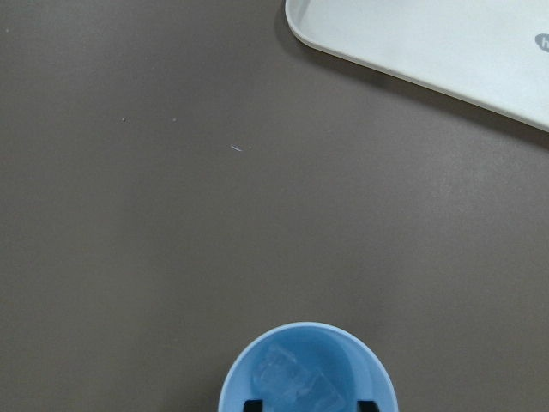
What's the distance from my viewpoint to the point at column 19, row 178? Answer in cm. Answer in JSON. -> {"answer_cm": 28.3}
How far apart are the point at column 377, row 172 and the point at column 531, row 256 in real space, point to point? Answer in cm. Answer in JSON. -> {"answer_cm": 11.6}
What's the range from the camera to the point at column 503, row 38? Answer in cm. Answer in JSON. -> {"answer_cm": 30.6}
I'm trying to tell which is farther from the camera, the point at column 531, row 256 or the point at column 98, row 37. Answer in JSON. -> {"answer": "point at column 98, row 37"}
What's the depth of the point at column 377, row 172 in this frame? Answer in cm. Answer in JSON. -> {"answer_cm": 28.2}
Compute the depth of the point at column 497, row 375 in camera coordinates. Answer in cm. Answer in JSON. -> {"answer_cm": 24.8}
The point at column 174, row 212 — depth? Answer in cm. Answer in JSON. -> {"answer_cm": 27.6}
